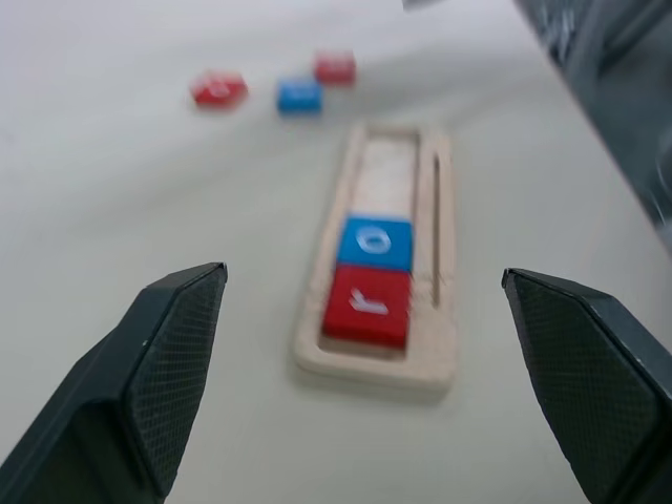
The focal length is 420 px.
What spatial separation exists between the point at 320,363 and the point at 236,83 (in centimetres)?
21.1

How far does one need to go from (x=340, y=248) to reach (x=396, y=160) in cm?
7.5

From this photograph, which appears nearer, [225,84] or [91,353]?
[91,353]

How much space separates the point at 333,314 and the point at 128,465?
8.6cm

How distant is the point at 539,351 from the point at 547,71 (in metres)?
0.268

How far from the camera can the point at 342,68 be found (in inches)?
11.06

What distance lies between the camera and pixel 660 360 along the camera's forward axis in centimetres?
6.0

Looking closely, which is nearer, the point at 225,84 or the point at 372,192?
the point at 372,192

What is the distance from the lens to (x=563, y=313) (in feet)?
0.251

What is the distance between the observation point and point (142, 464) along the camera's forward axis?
6.2cm

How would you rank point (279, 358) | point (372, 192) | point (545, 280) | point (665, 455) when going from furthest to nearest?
point (372, 192) > point (279, 358) > point (545, 280) > point (665, 455)

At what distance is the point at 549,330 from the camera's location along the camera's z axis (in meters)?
0.081

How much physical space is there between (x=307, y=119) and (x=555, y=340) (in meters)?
0.207

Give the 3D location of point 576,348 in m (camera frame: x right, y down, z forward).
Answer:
(0.043, 0.016, 0.072)

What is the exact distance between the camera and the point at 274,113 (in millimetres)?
257

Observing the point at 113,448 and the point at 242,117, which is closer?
the point at 113,448

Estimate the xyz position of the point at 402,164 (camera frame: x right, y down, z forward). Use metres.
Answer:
(0.034, -0.047, 0.209)

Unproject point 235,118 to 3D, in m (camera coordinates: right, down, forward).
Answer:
(-0.062, -0.086, 0.255)

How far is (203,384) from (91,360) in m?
0.030

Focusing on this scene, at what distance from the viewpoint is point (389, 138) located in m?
0.227

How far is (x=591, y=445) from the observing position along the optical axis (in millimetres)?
68

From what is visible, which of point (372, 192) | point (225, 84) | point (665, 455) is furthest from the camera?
point (225, 84)

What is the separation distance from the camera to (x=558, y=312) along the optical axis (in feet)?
0.257
